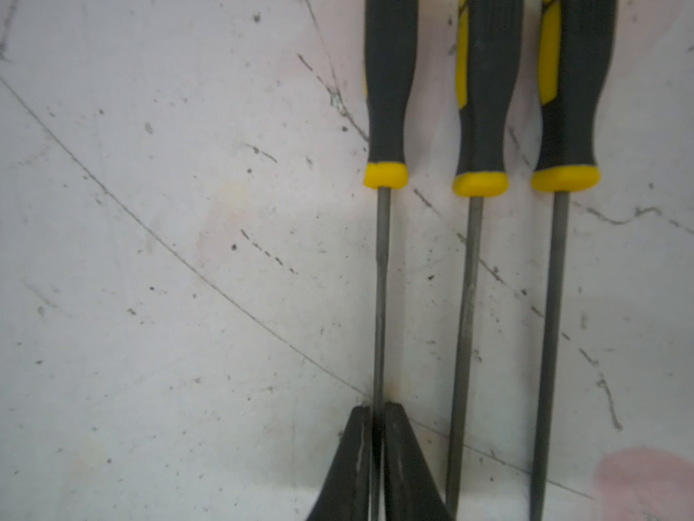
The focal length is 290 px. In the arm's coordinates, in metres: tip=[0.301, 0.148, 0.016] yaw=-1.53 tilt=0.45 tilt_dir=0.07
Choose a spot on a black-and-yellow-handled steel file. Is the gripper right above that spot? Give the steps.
Black-and-yellow-handled steel file: pixel (579, 22)
Going straight down, the gripper lands at: (375, 419)
Gap right in the picture ≈ 0.051 m
Gap up in the picture ≈ 0.105 m
Picture right, in the arm's axes = (cos(yaw), sin(yaw)) = (cos(-1.53), sin(-1.53)) = (0.041, -0.999)
Picture up, in the arm's axes = (-sin(yaw), cos(yaw)) = (0.999, 0.041)
Move = gap right × picture right + gap up × picture up = 0.051 × (0.041, -0.999) + 0.105 × (0.999, 0.041) = (0.107, -0.047) m
New position = tip + move = (0.301, 0.148) + (0.107, -0.047) = (0.408, 0.101) m
Length of the move = √(0.107² + (-0.047)²) = 0.117 m
Lined up (within 0.02 m)? 0.117 ≥ 0.02, so no
